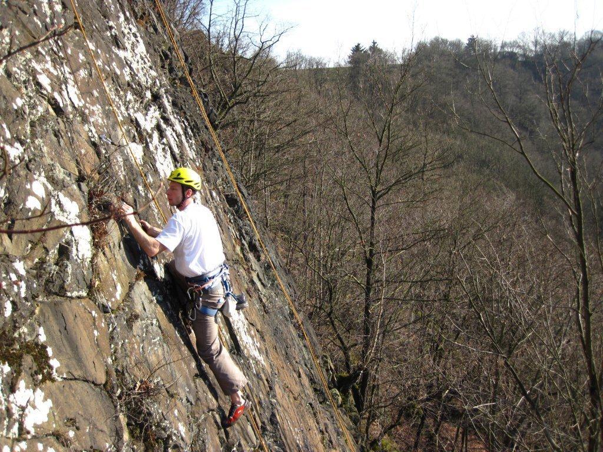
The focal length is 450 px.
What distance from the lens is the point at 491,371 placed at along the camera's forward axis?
1282cm

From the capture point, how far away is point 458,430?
48.0 feet

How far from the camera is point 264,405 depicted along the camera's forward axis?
18.0 ft

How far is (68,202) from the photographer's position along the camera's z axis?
352 cm

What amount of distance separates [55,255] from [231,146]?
508 inches

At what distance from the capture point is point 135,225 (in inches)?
148

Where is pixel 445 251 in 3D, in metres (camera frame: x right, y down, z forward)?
(5.19, 0.90, 16.31)

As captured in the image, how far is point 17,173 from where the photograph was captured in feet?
10.5

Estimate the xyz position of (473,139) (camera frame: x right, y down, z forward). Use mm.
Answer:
(12564, -6293, 33031)

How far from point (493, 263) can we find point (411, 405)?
17.1ft

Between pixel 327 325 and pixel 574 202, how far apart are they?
947cm

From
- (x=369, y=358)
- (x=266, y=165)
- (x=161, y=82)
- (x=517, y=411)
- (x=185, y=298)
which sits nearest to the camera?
(x=185, y=298)

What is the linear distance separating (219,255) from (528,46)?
6339 mm

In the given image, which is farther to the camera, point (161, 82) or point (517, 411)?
point (517, 411)

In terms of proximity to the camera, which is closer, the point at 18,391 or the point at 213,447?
the point at 18,391

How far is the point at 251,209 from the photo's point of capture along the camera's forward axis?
337 inches

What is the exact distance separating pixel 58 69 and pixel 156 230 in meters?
1.77

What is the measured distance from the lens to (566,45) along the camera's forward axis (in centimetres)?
659

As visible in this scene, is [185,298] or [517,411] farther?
[517,411]

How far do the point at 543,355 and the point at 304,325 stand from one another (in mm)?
5495

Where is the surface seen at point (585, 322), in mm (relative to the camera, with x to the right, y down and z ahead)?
(4315, 1474, 6891)

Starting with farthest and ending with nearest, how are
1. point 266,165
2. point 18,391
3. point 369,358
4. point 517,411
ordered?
point 266,165 → point 369,358 → point 517,411 → point 18,391

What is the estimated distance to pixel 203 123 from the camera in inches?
310
